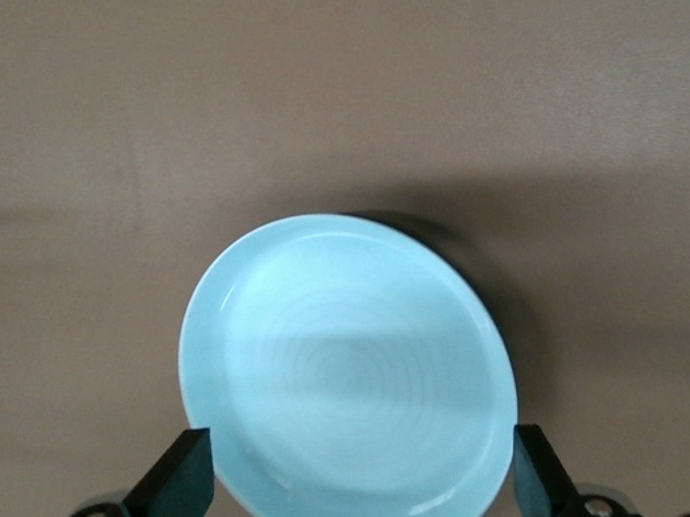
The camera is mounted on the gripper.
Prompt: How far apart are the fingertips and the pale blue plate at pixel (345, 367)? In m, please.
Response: Measured from the fingertips, the pale blue plate at pixel (345, 367) is 0.116 m away.

